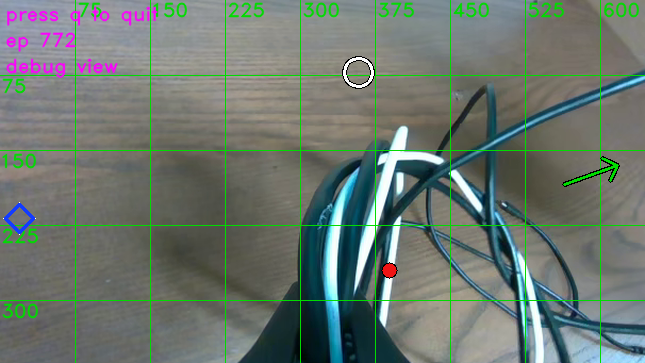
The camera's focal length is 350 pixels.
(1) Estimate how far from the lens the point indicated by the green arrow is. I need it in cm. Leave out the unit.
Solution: 49.5
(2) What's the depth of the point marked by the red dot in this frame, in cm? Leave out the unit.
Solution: 30.4
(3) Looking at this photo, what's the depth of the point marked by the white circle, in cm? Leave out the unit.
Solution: 40.9
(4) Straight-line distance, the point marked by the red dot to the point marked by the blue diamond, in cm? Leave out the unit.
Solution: 28.0
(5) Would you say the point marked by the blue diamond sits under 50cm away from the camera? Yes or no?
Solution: Yes.
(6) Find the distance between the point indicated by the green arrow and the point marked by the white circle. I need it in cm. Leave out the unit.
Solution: 41.3
